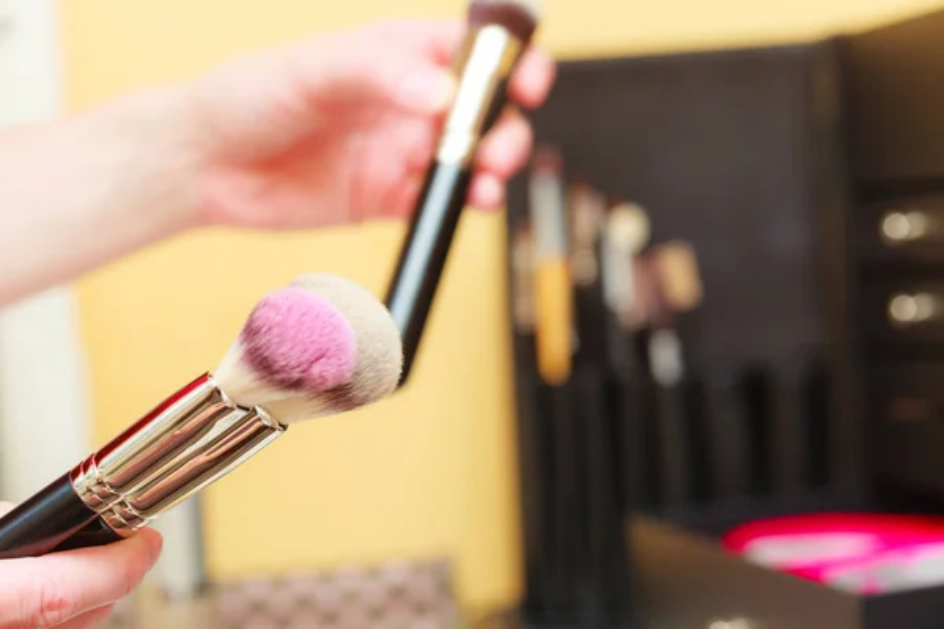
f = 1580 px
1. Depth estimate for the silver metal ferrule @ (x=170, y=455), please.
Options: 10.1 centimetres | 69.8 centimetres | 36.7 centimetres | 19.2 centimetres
36.7 centimetres
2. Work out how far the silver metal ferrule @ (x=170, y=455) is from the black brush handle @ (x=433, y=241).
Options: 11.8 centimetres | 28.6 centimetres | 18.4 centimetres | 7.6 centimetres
11.8 centimetres
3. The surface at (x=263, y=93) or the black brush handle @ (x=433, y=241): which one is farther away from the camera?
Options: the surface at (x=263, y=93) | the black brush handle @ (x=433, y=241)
the surface at (x=263, y=93)
